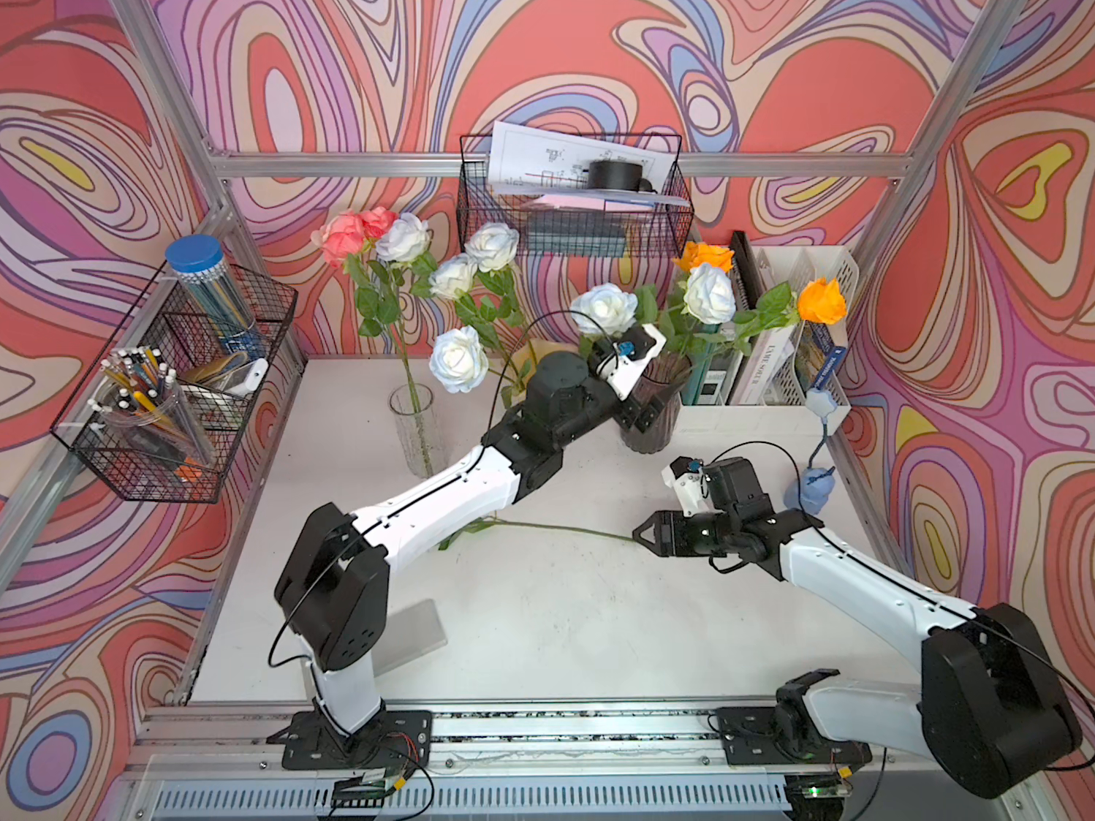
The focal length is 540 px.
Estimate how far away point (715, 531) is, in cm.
73.0
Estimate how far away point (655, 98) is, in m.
0.861
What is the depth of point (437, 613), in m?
0.857
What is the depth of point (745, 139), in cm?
90.9
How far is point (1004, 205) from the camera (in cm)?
74.9
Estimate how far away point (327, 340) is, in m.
1.228
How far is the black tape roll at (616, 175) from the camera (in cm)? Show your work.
True span ≈ 8.8 cm
Endpoints: (588, 173), (644, 177)
Span in the image = √((644 − 588)² + (177 − 173)²) = 56 px
Depth = focal length × true span ÷ span in the image = 540 × 8.8 ÷ 56 = 84.9 cm
